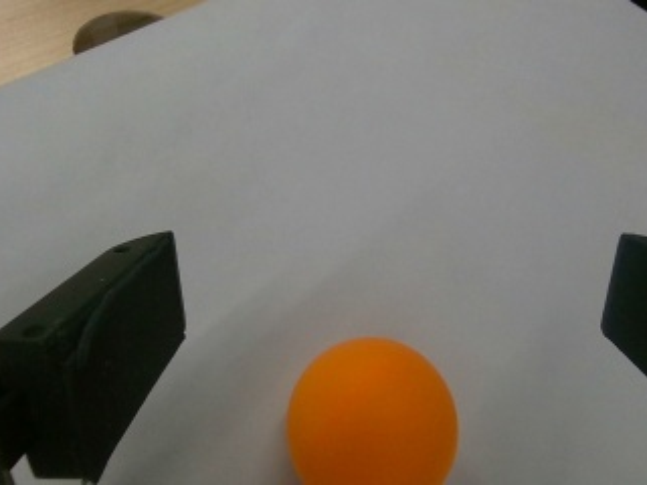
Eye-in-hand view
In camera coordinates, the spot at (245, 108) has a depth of 17.3 centimetres.
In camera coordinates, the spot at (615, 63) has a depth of 22.3 centimetres.
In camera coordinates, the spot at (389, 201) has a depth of 16.2 centimetres.
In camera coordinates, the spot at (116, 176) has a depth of 15.1 centimetres.
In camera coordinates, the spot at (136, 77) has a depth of 17.3 centimetres.
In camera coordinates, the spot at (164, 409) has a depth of 11.9 centimetres.
